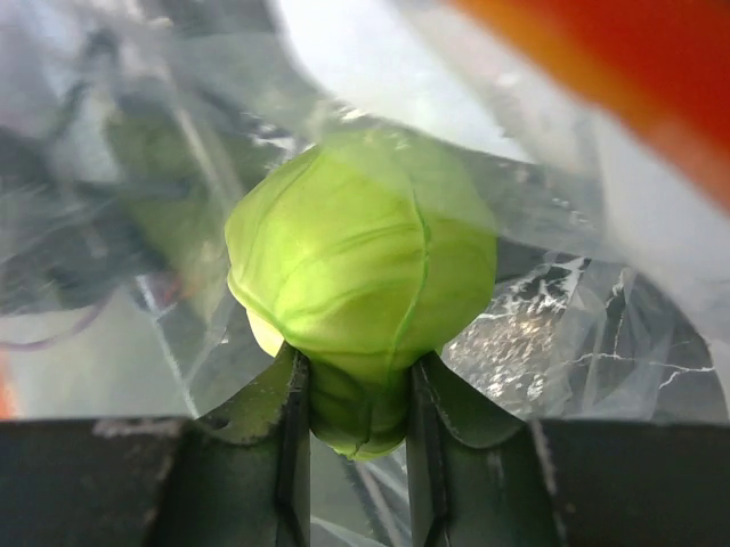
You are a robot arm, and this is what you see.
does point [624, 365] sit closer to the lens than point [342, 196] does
no
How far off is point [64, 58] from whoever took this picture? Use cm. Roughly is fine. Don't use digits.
thirty-six centimetres
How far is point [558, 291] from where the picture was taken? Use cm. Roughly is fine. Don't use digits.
twenty centimetres
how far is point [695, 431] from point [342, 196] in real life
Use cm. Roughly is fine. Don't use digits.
nine centimetres
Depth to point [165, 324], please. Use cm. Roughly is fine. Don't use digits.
thirty-six centimetres
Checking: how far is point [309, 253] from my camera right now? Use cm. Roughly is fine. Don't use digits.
eleven centimetres
